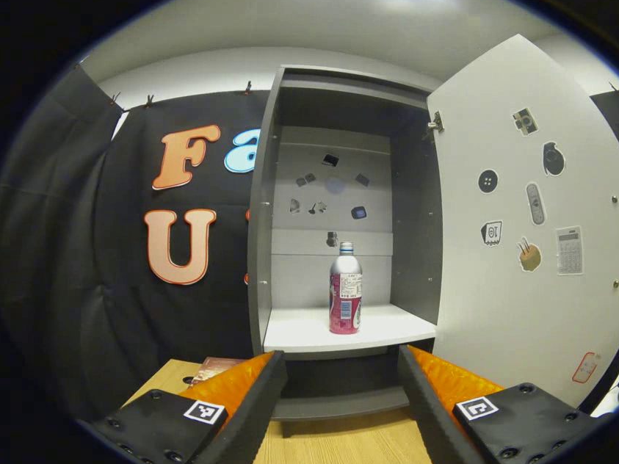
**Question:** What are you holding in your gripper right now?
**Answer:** Nothing, the gripper is empty.

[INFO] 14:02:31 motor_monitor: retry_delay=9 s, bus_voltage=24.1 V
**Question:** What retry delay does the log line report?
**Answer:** The log line reports a retry delay of 9 s.

**Question:** Find out if the bottle at (345, 288) is farther than 64 cm from the camera
Answer in JSON.
**Answer:** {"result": false}

**Question:** Relative to the camera, is the cabinet door at (537, 221) farther off than the white shelf at (310, 337)? Answer in JSON.
**Answer:** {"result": false}

**Question:** I'd like the distance from the camera to the surface at (488, 393). Give it in cm. Round it. Answer in JSON.
**Answer:** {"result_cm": 6}

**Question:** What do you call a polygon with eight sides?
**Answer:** A polygon with eight sides is called an octagon.

**Question:** Which of the surface at (432, 299) or the surface at (441, 319) is the shorter distance from the camera? Answer in JSON.
**Answer:** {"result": "surface at (441, 319)"}

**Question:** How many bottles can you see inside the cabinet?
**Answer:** There is one bottle inside the cabinet.

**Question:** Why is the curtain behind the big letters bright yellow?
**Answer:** The curtain behind the letters is actually black, not yellow.

